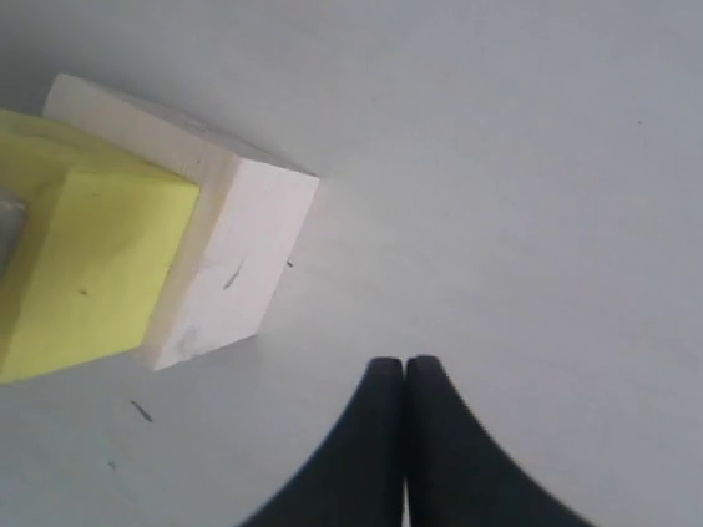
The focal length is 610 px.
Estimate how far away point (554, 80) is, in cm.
26.3
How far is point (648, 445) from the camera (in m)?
0.26
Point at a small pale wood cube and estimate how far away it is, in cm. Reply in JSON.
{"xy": [253, 203], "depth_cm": 23.0}
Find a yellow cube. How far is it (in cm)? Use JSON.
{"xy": [109, 213], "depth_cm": 17.1}
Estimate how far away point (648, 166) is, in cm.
25.5
